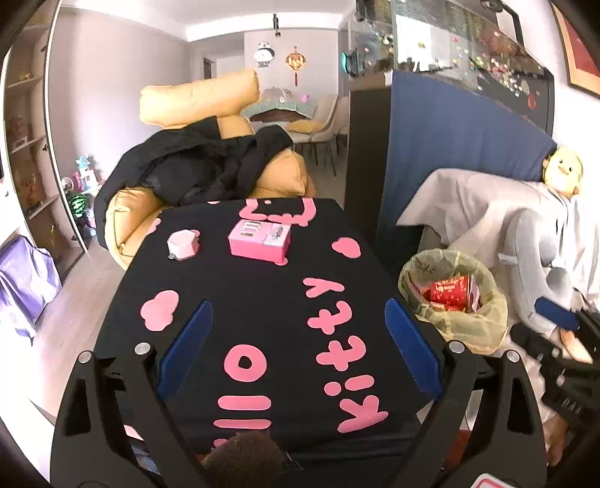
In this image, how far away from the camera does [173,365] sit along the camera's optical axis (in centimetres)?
6.6

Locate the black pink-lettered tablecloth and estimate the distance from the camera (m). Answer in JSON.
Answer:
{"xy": [263, 300], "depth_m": 0.366}

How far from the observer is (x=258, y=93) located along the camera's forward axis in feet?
3.378

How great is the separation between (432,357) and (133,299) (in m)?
0.439

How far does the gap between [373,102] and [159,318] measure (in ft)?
2.586

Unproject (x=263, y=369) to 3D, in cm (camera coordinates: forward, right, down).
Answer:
(26.4, -4.5, 16.8)

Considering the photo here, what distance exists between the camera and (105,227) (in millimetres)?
587

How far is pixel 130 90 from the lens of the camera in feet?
5.930

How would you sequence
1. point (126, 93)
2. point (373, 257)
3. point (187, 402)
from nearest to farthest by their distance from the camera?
point (187, 402)
point (373, 257)
point (126, 93)

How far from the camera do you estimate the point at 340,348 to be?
0.973 ft

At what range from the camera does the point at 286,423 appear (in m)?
0.199

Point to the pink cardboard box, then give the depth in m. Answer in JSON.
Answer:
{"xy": [260, 239], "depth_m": 0.429}

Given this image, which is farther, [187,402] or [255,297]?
[255,297]

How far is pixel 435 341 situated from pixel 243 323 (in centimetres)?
29.8

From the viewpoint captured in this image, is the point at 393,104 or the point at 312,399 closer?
the point at 312,399

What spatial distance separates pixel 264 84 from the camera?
3580mm

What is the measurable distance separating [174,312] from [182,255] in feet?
0.472

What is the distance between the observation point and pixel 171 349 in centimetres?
6.8

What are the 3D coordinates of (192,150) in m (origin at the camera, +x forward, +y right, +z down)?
(0.700, -0.368, -0.312)
